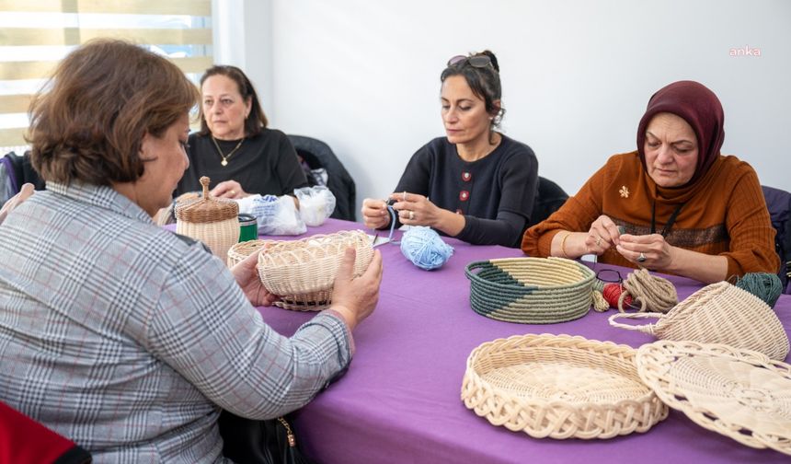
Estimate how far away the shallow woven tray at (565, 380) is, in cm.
131.5
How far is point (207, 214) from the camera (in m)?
1.969
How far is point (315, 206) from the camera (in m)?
2.590
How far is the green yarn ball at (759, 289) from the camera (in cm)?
174.5
